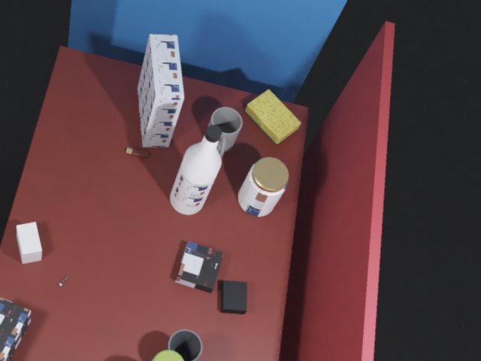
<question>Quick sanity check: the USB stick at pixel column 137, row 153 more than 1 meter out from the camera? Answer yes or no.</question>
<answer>yes</answer>
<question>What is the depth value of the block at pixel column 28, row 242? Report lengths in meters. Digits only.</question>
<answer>1.70</answer>
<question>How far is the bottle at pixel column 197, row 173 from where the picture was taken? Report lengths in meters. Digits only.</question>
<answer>1.70</answer>
